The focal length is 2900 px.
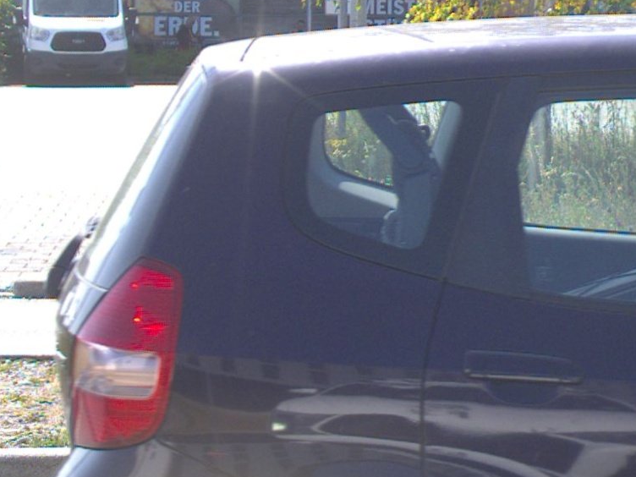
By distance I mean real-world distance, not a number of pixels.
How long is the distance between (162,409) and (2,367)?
295 millimetres

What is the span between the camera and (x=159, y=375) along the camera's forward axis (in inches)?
201

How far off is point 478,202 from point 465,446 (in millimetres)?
568

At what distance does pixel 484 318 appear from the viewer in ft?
17.9

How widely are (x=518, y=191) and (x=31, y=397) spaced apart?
1.01m

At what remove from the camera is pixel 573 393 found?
506cm

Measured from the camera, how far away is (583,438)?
5123 millimetres

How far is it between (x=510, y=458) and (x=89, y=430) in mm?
740

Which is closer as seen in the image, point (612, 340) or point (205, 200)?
point (612, 340)

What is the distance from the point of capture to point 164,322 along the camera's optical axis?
514 centimetres

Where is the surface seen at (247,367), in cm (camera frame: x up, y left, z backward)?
(-22, 12, -508)

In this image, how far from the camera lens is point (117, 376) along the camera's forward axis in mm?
5073

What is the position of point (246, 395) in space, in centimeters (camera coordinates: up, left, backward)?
(-27, 13, -508)

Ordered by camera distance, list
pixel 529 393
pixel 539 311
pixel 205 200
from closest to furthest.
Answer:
pixel 529 393
pixel 539 311
pixel 205 200

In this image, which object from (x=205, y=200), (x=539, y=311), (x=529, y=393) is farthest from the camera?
(x=205, y=200)

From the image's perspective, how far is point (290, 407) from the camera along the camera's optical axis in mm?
5092

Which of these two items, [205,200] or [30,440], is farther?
[205,200]

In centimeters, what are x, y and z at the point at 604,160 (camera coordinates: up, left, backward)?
(15, -55, -550)

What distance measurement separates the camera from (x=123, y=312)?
520 cm

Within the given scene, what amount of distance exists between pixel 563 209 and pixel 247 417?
674mm

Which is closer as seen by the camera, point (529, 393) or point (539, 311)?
point (529, 393)

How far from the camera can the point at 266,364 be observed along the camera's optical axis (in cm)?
517

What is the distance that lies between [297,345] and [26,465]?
516mm
